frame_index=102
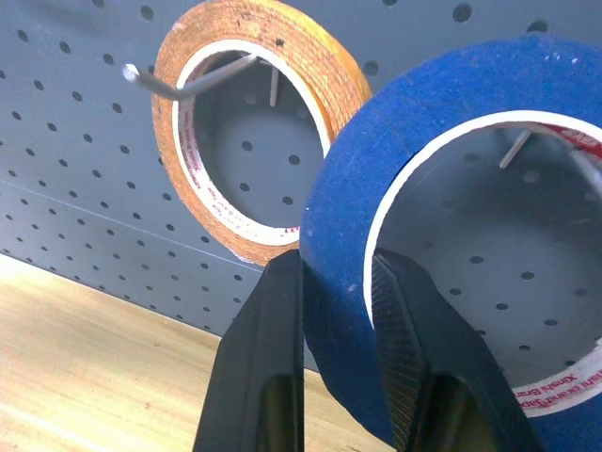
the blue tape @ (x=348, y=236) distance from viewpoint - 93 mm
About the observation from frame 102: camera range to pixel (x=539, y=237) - 157 mm
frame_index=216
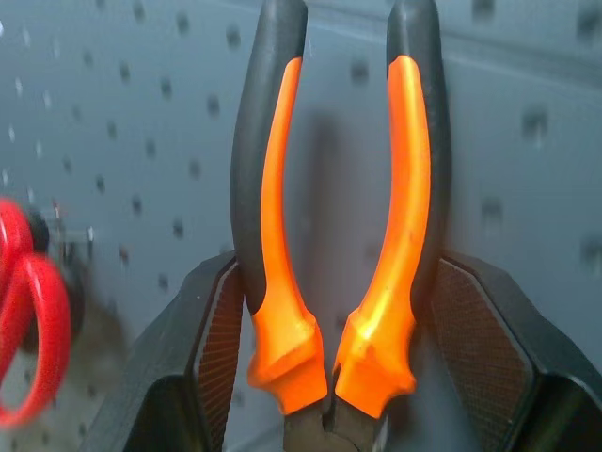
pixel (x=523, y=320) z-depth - 65 mm
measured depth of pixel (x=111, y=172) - 152 mm
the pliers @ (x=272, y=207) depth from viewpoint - 82 mm
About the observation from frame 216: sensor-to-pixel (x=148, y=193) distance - 144 mm
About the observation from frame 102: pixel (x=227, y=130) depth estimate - 175 mm
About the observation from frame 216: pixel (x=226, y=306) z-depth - 79 mm
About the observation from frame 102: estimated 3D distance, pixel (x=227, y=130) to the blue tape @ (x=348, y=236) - 105 mm
